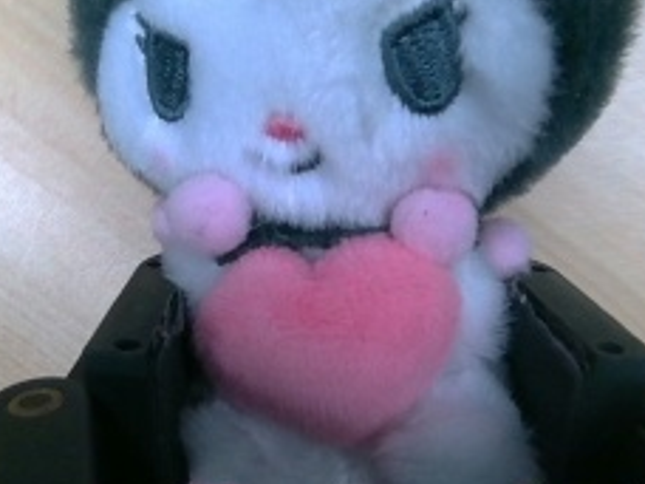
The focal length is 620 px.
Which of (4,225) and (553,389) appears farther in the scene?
(4,225)

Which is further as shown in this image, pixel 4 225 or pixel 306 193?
pixel 4 225

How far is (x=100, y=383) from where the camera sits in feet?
0.231

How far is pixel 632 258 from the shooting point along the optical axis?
0.158m

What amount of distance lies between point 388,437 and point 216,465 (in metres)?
0.024

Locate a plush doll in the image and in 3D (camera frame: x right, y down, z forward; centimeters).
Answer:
(329, 219), at (0.1, -0.3, 7.9)

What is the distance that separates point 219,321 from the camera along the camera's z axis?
8.0 cm

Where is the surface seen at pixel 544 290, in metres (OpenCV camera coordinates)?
(0.032, 0.007, 0.091)

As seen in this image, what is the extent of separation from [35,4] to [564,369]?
0.143m

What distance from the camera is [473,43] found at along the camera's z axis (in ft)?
0.227

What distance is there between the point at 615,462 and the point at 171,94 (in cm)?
7.0

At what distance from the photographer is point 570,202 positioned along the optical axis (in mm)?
156

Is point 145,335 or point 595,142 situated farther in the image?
point 595,142

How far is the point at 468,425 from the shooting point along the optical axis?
0.079 m

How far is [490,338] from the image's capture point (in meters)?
0.090

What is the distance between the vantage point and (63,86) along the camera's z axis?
0.492 ft

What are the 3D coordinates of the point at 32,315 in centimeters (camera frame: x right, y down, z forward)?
(-7.5, 1.9, 15.5)

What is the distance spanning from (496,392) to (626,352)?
19mm
